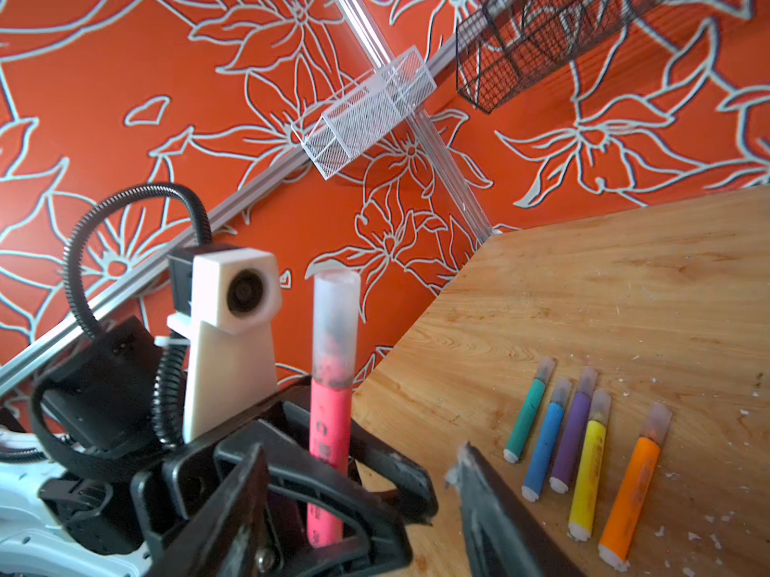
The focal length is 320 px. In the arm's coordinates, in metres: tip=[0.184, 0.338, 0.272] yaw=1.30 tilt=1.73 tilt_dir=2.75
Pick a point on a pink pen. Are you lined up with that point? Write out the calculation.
Pink pen: at (329, 449)
Going straight down, the gripper lands at: (398, 508)
Offset right in the image ≈ -0.016 m
Offset up in the image ≈ 0.019 m
Image right, in the arm's axes = (cos(yaw), sin(yaw)) = (cos(1.30), sin(1.30)) = (0.267, 0.964)
Image up, in the arm's axes = (-sin(yaw), cos(yaw)) = (-0.964, 0.267)
Move = offset right × image right + offset up × image up = -0.016 × (0.267, 0.964) + 0.019 × (-0.964, 0.267) = (-0.023, -0.010) m
Target = tip + move = (0.184, 0.338) + (-0.023, -0.010) = (0.161, 0.328) m
Length of the move = √((-0.023)² + (-0.010)²) = 0.025 m
Lined up (within 0.02 m)? 0.025 ≥ 0.02, so no
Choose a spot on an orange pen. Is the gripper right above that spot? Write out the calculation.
Orange pen: at (630, 490)
Going straight down, the gripper lands at: (398, 508)
Offset right in the image ≈ 0.082 m
Offset up in the image ≈ 0.128 m
Image right, in the arm's axes = (cos(yaw), sin(yaw)) = (cos(1.30), sin(1.30)) = (0.267, 0.964)
Image up, in the arm's axes = (-sin(yaw), cos(yaw)) = (-0.964, 0.267)
Move = offset right × image right + offset up × image up = 0.082 × (0.267, 0.964) + 0.128 × (-0.964, 0.267) = (-0.101, 0.113) m
Target = tip + move = (0.184, 0.338) + (-0.101, 0.113) = (0.083, 0.451) m
Length of the move = √((-0.101)² + 0.113²) = 0.152 m
Lined up (within 0.02 m)? 0.152 ≥ 0.02, so no
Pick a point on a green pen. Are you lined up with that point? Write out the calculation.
Green pen: at (527, 417)
Going straight down, the gripper lands at: (398, 508)
Offset right in the image ≈ 0.051 m
Offset up in the image ≈ 0.233 m
Image right, in the arm's axes = (cos(yaw), sin(yaw)) = (cos(1.30), sin(1.30)) = (0.267, 0.964)
Image up, in the arm's axes = (-sin(yaw), cos(yaw)) = (-0.964, 0.267)
Move = offset right × image right + offset up × image up = 0.051 × (0.267, 0.964) + 0.233 × (-0.964, 0.267) = (-0.211, 0.111) m
Target = tip + move = (0.184, 0.338) + (-0.211, 0.111) = (-0.027, 0.449) m
Length of the move = √((-0.211)² + 0.111²) = 0.238 m
Lined up (within 0.02 m)? 0.238 ≥ 0.02, so no
